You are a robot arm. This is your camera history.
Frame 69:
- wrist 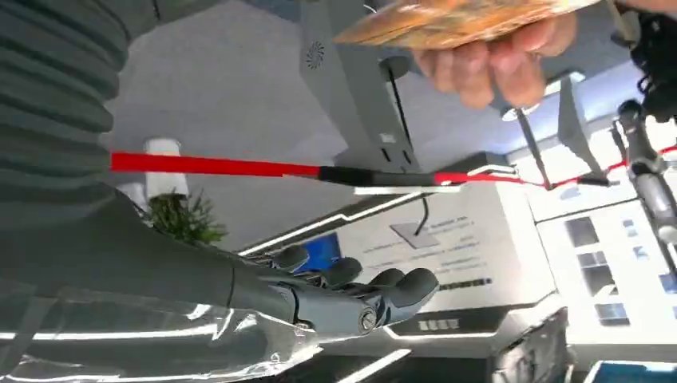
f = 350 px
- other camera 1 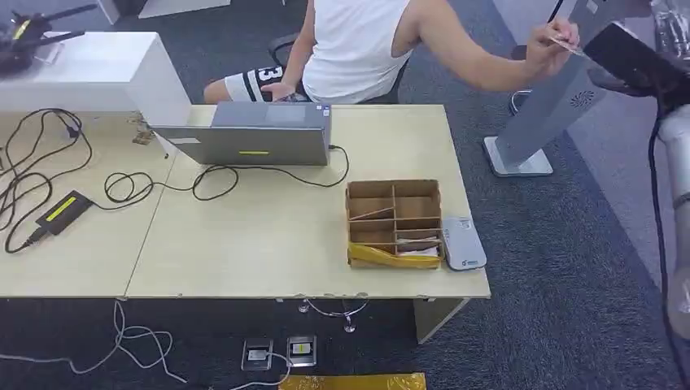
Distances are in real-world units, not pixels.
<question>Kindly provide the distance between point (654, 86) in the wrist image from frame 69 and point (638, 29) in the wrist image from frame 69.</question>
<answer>It's about 0.25 m.</answer>
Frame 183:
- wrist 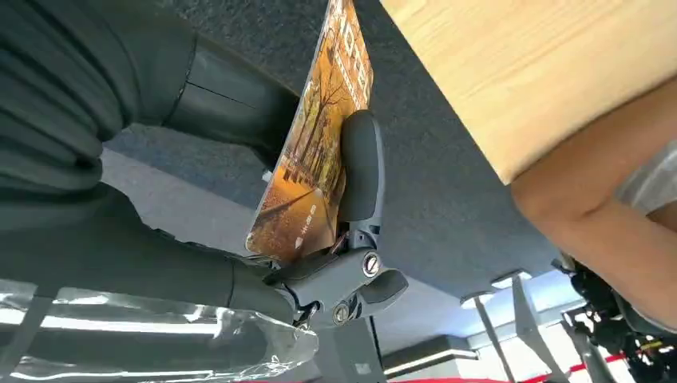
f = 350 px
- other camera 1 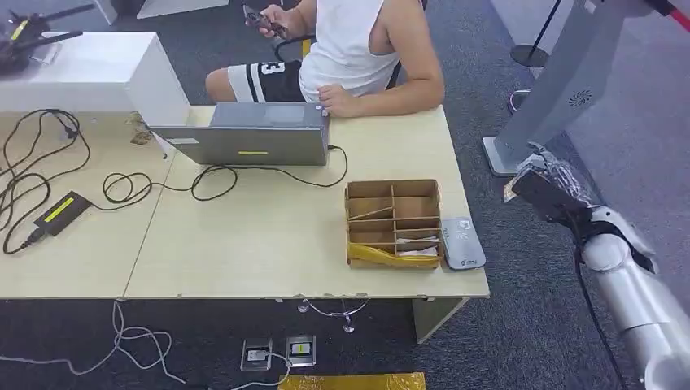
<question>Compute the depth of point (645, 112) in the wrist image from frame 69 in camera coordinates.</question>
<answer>1.38 m or so.</answer>
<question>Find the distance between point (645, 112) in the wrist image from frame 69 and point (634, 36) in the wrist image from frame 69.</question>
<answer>roughly 0.33 m</answer>
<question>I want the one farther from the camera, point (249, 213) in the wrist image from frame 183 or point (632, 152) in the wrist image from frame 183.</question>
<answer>Point (249, 213) in the wrist image from frame 183, I'd say.</answer>
